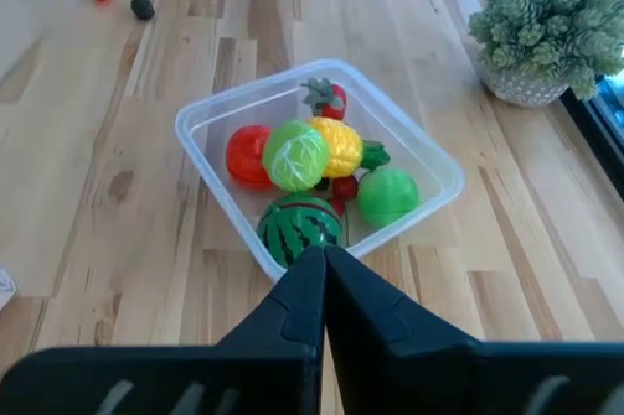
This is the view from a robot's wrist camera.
- Considering the gripper fingers open to 2.1 cm, is the green fruit located at 297,148 narrow enough to fit between them?
= no
- quick one: in the image, would the striped melon ball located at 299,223 go down or up to get to the green fruit located at 297,148?
= up
